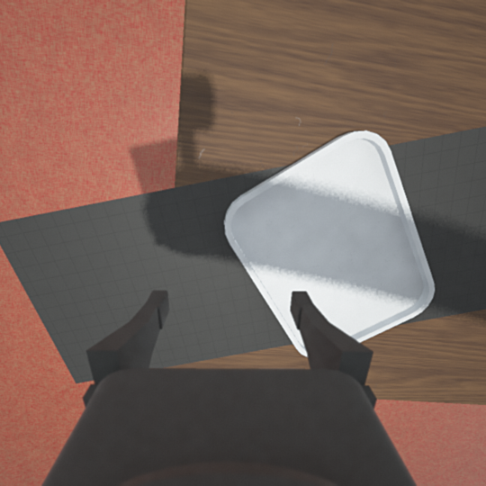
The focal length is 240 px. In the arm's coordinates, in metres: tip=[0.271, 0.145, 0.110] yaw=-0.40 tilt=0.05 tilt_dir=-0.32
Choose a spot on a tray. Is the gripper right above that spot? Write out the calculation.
Tray: pixel (335, 238)
Where the gripper would land: (224, 239)
Offset right in the image ≈ 0.111 m
Offset up in the image ≈ 0.000 m
Image right, in the arm's axes = (cos(yaw), sin(yaw)) = (cos(-0.40), sin(-0.40)) = (0.921, -0.389)
Image up, in the arm's axes = (-sin(yaw), cos(yaw)) = (0.389, 0.921)
Move = offset right × image right + offset up × image up = 0.111 × (0.921, -0.389) + 0.000 × (0.389, 0.921) = (0.102, -0.043) m
Target = tip + move = (0.271, 0.145) + (0.102, -0.043) = (0.373, 0.102) m
Distance to move = √(0.102² + (-0.043)²) = 0.111 m
Lined up (within 0.02 m)? 0.111 ≥ 0.02, so no
